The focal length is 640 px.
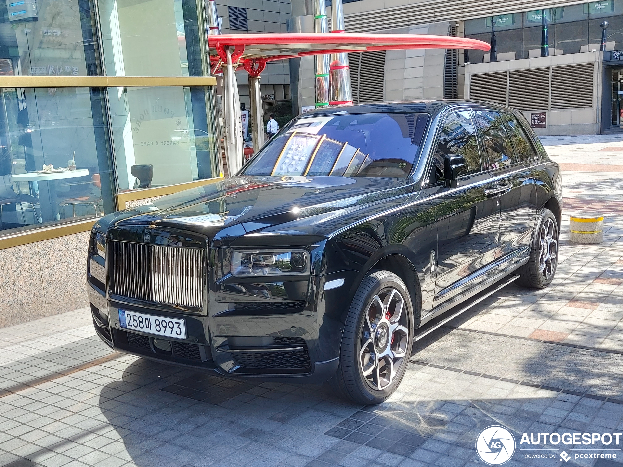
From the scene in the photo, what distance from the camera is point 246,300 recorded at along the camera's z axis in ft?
11.6

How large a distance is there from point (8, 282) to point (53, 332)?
0.69 m

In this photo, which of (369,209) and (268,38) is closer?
(369,209)

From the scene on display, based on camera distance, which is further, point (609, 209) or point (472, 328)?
point (609, 209)

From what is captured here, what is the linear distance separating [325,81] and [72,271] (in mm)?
11309

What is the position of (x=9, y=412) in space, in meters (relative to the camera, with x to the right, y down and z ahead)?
(-1.99, 1.18, 4.23)

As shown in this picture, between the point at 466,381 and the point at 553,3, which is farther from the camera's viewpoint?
the point at 553,3

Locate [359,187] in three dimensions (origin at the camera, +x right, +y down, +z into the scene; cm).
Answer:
(33, -31, 437)

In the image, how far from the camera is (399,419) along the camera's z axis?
3.79 meters

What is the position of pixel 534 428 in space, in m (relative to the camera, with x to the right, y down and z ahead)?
(1.25, 1.09, 3.60)

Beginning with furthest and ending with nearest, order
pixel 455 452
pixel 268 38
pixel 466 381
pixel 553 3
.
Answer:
pixel 553 3 → pixel 268 38 → pixel 466 381 → pixel 455 452

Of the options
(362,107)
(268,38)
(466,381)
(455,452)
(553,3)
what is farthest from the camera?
(553,3)

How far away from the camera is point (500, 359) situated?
468 cm

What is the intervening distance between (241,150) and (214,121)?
131 centimetres

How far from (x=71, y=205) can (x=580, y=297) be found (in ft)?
17.9

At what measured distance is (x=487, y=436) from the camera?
11.6 ft

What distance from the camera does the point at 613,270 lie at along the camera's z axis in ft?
23.6

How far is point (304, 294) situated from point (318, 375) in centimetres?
47

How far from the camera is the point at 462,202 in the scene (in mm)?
4824

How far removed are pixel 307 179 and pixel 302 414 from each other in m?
1.69

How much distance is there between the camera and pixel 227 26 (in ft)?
152

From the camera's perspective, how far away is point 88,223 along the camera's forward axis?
7.02m

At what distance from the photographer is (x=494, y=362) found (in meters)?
4.62
